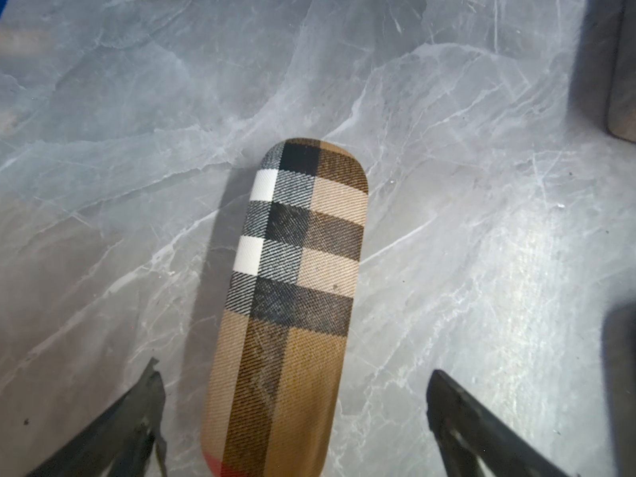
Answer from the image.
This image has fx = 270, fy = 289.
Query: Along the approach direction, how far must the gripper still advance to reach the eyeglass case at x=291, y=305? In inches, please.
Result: It's 1.2 inches.
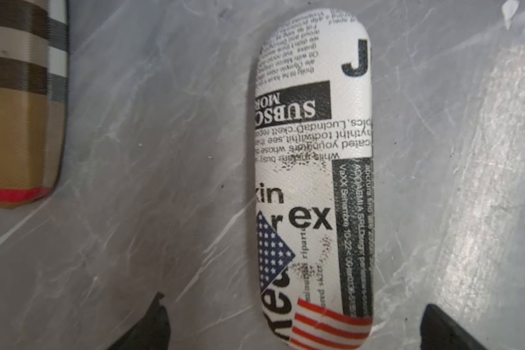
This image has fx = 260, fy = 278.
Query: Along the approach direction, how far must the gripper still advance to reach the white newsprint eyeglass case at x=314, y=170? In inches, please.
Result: It's 1.7 inches.
